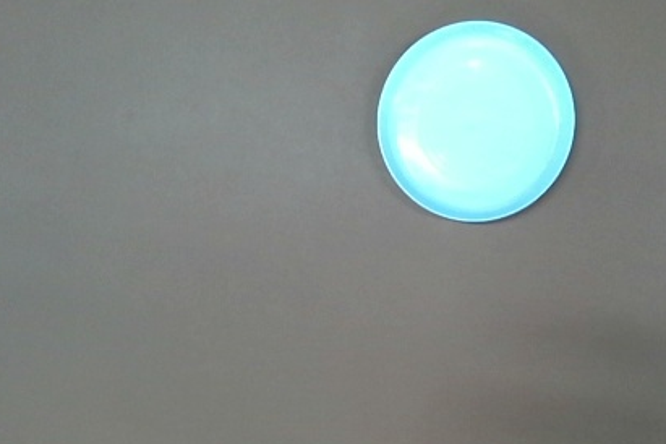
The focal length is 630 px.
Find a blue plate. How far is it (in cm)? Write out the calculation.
Location: (475, 115)
Edge pixels: (476, 21), (476, 221)
Span in the image = 221 - 21 = 200 px
Actual span: about 18.5 cm
Distance from the camera = focal length * actual span / span in the image = 630 * 18.5 / 200 = 58.3 cm
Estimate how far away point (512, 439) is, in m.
0.641
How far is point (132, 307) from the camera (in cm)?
65.4
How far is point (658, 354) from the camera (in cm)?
62.0
